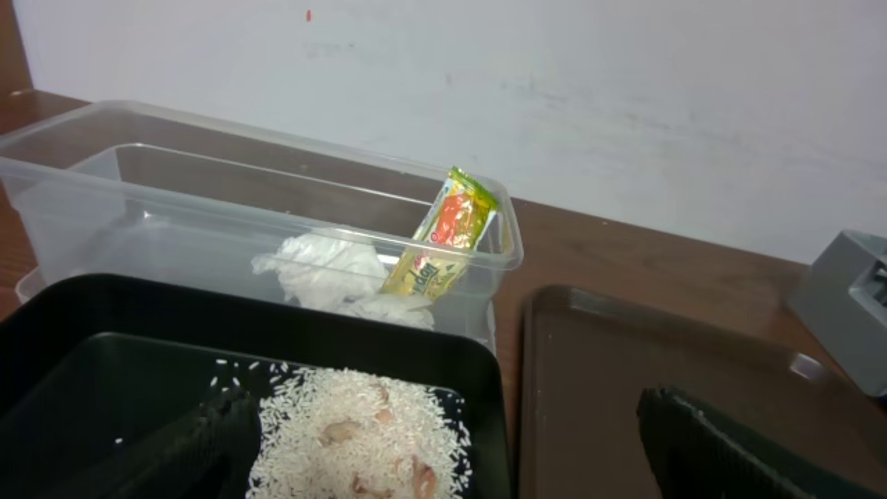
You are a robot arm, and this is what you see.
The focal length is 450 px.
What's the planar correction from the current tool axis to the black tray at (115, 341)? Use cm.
left by 20.9 cm, down by 10.4 cm
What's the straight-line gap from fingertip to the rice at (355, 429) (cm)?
about 18.4 cm
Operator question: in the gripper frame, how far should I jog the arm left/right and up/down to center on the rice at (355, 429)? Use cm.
left by 5.2 cm, down by 13.3 cm
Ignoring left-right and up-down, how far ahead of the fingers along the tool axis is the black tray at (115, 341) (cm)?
about 15.6 cm
